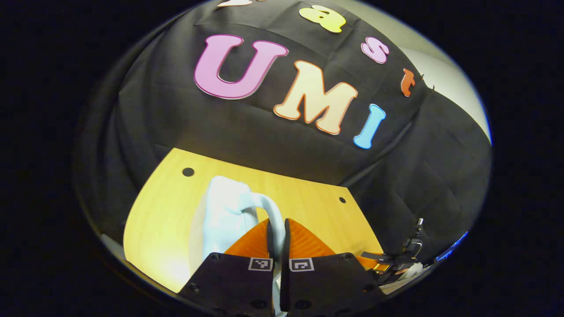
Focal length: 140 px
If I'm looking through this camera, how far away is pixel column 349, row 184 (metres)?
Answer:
0.922 metres
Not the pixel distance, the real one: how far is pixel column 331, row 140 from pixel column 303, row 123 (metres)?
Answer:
0.189 metres
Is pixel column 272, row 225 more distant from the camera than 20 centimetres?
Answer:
no
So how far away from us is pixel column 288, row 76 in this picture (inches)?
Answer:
17.6 inches
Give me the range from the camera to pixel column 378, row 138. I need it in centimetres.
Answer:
73.1 centimetres
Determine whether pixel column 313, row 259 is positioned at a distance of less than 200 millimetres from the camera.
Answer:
yes
